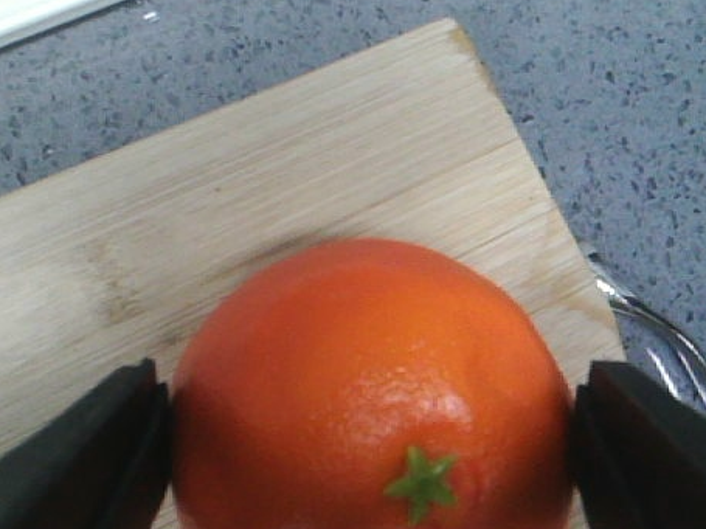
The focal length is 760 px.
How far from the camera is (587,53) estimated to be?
0.658 feet

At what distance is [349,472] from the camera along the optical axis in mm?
100

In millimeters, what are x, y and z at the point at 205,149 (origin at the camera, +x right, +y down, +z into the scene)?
(-33, -25, 169)

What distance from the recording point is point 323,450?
3.96 inches

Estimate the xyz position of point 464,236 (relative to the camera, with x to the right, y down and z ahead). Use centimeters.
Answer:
(2.5, -0.6, 17.2)

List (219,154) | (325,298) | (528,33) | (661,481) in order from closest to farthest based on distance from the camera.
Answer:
1. (661,481)
2. (325,298)
3. (219,154)
4. (528,33)

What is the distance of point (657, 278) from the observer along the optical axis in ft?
0.630

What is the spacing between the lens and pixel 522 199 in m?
0.175

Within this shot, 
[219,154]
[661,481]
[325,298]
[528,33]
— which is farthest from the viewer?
[528,33]

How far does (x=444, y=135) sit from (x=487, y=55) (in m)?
0.036

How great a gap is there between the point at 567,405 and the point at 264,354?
0.048m

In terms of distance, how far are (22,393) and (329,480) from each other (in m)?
0.086

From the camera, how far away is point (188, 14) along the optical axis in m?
0.189

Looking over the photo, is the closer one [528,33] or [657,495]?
[657,495]

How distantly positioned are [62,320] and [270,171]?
0.175 feet

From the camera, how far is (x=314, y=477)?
100 mm

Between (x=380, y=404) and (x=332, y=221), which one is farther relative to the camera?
(x=332, y=221)

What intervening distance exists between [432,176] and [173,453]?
0.087 m

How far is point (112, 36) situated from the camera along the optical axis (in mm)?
186

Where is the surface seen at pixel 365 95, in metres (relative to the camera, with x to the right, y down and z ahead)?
(0.003, -0.039, 0.175)

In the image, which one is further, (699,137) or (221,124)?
(699,137)

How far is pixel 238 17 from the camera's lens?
19.0 cm

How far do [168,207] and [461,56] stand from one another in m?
0.076
